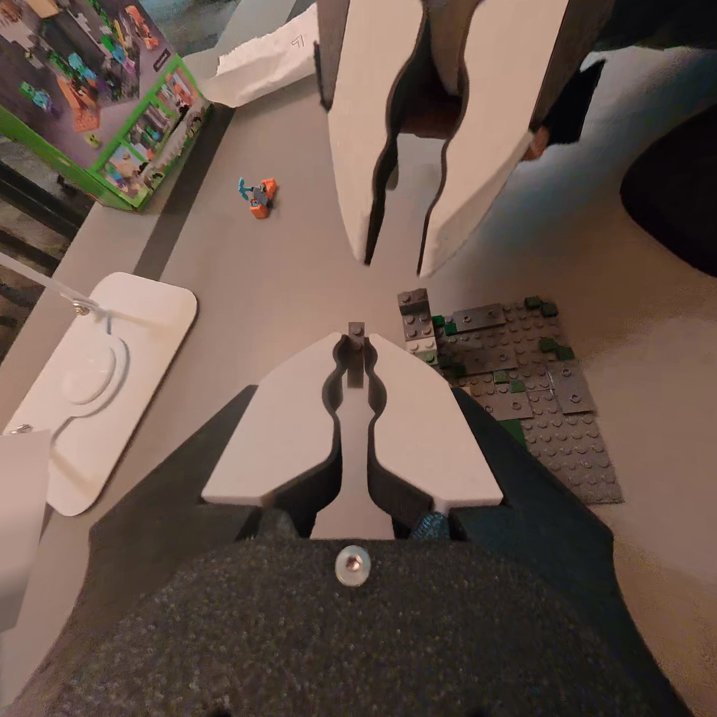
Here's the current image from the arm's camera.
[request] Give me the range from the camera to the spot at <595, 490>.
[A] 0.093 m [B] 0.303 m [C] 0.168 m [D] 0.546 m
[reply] C
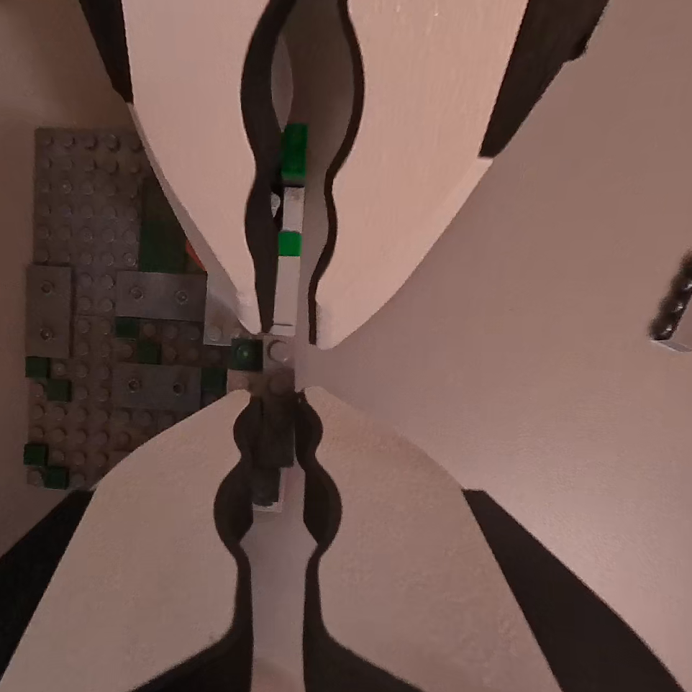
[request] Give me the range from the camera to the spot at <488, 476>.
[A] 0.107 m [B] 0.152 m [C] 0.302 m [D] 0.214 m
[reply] D
